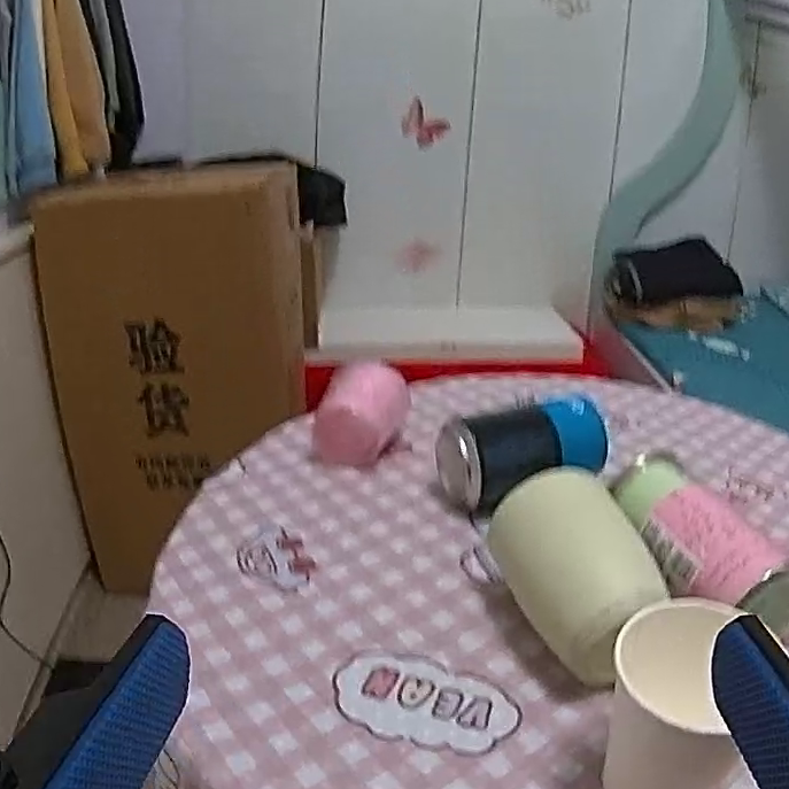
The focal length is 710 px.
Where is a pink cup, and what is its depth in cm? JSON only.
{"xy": [363, 410], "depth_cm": 53.2}
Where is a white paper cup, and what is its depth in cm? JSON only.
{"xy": [668, 758], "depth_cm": 24.3}
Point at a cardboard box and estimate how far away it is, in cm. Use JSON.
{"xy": [171, 276], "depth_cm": 110.1}
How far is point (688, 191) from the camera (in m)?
1.85
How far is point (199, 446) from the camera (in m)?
1.25
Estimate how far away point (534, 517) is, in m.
0.38
